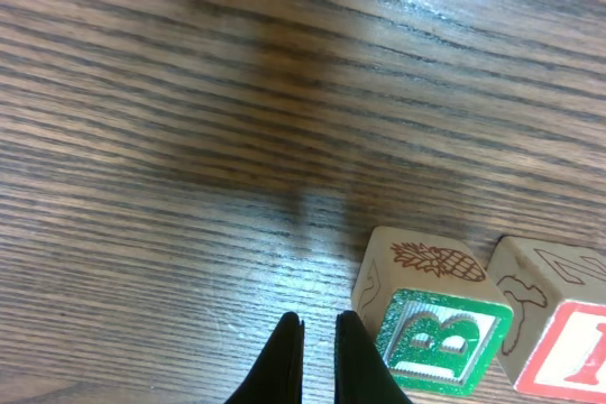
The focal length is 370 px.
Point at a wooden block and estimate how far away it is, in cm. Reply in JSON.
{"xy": [430, 304], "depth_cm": 8.2}
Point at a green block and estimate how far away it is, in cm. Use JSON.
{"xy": [442, 331], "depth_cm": 8.5}
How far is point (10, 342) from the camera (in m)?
0.129
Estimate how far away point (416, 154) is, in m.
0.098
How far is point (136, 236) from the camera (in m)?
0.110
